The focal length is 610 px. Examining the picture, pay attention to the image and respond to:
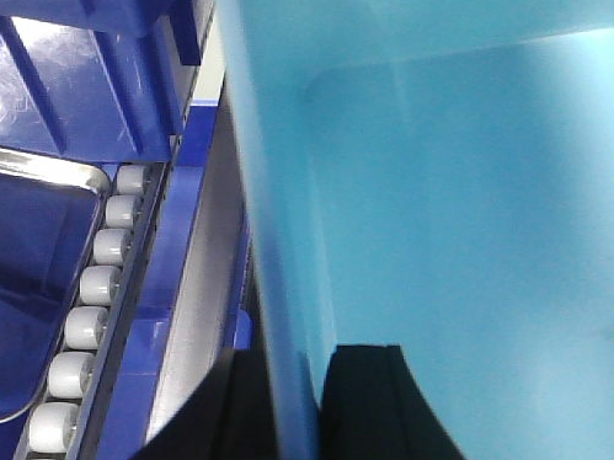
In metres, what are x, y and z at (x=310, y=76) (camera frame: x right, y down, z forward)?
(0.001, -0.054, 0.214)

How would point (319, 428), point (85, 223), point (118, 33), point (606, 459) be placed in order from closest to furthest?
point (319, 428) < point (606, 459) < point (118, 33) < point (85, 223)

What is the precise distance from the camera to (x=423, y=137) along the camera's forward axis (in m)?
0.207

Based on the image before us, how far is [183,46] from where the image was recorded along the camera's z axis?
486 millimetres

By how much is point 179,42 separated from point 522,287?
0.368m

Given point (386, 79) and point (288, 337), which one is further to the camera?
point (386, 79)

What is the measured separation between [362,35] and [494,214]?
0.073 metres

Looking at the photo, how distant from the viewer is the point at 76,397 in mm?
414

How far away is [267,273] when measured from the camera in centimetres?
10.8

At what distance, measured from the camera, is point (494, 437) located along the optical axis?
0.189 metres

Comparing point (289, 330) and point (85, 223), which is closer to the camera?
point (289, 330)

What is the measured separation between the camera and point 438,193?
0.204m

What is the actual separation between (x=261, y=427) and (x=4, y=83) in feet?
1.456

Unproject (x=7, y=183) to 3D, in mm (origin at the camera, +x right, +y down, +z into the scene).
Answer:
(-257, -40, 524)

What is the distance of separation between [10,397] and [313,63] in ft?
1.071

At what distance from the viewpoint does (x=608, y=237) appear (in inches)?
7.84

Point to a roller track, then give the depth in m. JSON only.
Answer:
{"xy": [80, 329], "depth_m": 0.428}

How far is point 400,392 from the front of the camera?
9.3cm
